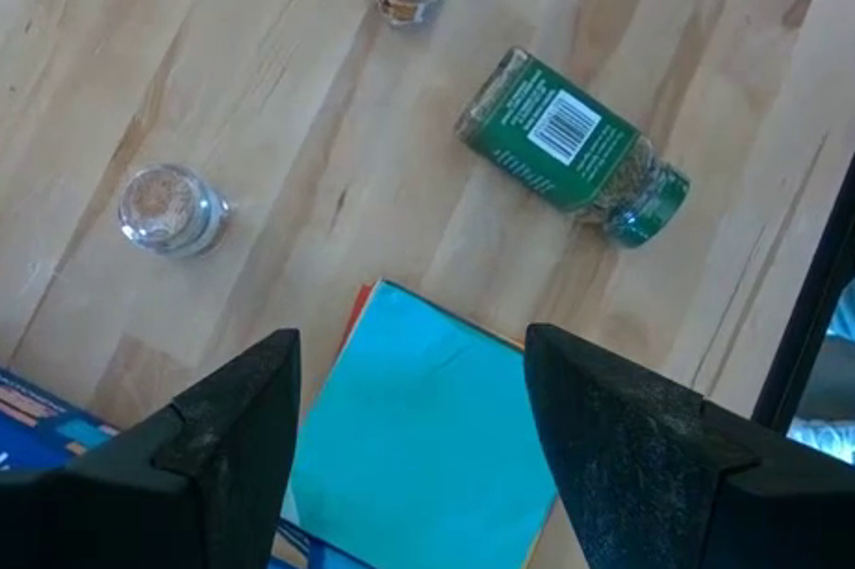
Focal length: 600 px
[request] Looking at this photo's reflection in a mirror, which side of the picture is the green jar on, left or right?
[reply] left
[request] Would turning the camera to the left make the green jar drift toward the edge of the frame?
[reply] yes
